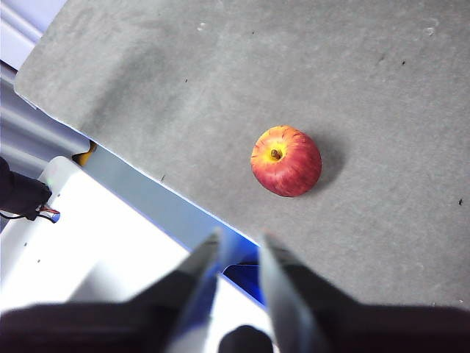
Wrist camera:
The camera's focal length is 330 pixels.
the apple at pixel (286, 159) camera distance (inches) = 12.6
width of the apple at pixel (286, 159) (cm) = 7.1
